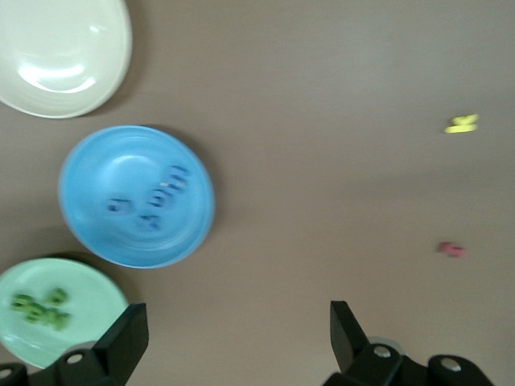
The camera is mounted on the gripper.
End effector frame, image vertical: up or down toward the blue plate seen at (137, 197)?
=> Up.
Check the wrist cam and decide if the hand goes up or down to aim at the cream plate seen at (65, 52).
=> Up.
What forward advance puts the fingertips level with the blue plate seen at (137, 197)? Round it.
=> About 28 cm.
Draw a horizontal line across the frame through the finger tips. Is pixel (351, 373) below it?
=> Yep.
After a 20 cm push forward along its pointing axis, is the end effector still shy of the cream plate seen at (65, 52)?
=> Yep.
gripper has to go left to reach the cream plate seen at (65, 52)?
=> Yep.
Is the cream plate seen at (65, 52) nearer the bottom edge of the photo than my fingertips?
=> Nope.
